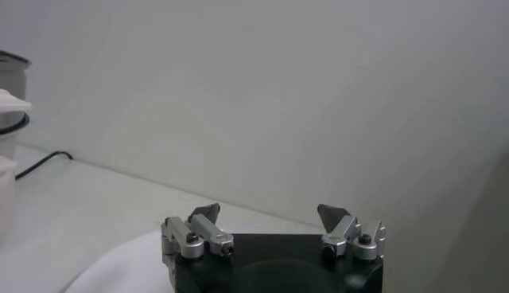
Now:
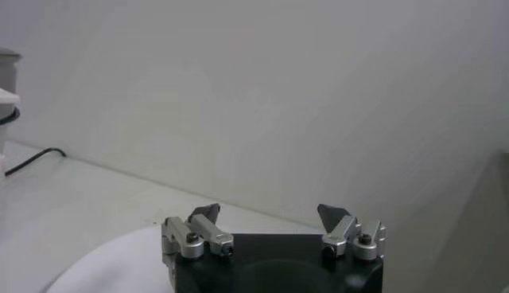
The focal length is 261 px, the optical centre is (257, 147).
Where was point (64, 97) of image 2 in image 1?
[71, 101]
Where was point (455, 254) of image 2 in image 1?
[461, 255]
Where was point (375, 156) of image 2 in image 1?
[380, 157]
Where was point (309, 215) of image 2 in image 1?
[310, 215]
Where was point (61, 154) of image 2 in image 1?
[68, 156]
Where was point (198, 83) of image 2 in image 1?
[202, 86]
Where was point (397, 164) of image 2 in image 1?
[402, 165]
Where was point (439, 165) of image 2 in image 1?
[444, 165]
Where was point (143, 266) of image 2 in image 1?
[150, 268]
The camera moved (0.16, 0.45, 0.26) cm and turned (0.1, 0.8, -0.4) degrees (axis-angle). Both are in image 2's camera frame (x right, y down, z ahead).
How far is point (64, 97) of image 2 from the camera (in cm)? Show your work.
Match in image 1: (71, 101)
Lens distortion: small
Without the rotation = (71, 101) rotated by (-0.1, -0.8, 0.4) degrees = (66, 100)
Disparity in y = 100 - 97 = 3 px, too small to triangulate
Depth by eye: about 57.1 cm
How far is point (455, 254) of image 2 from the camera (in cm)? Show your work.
Match in image 1: (461, 255)
Lens distortion: small
Without the rotation = (461, 255) rotated by (-0.1, -0.8, 0.4) degrees = (455, 256)
Disparity in y = 256 - 254 = 2 px, too small to triangulate
Depth by eye: about 55.6 cm
